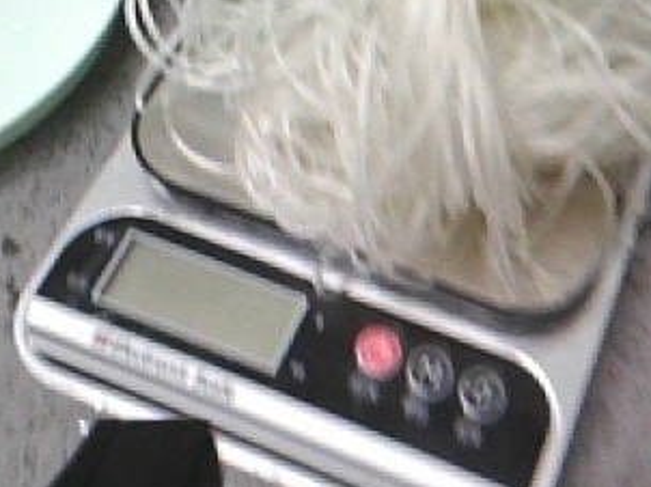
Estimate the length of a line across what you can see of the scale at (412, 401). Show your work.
Physical size ≈ 14.9 cm
Opposite edges: (76, 209), (590, 372)
Size in the image = √((590 - 76)² + (372 - 209)²) = 539 px
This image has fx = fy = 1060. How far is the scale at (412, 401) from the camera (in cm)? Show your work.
Depth = focal length × physical size / size in the image = 1060 × 14.9 / 539 = 29.3 cm
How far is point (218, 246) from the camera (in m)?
0.294
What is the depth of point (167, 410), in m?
0.277
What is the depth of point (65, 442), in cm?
28.8
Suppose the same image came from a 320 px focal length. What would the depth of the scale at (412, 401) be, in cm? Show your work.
Depth = focal length × physical size / size in the image = 320 × 14.9 / 539 = 8.8 cm
